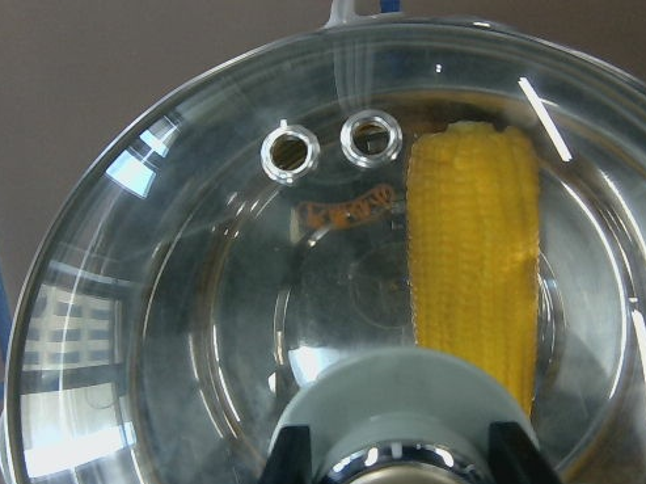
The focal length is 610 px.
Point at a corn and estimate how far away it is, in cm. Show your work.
Location: (473, 175)
Edges: (409, 267), (536, 267)
Size in the image = 536 - 409 = 127 px
Physical size ≈ 4.8 cm
Depth = focal length · physical size / size in the image = 610 · 4.8 / 127 = 23.1 cm
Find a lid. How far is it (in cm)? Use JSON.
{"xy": [223, 257], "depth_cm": 24.4}
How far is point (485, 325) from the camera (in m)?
0.23
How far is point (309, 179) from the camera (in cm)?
24.0
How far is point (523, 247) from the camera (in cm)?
22.5
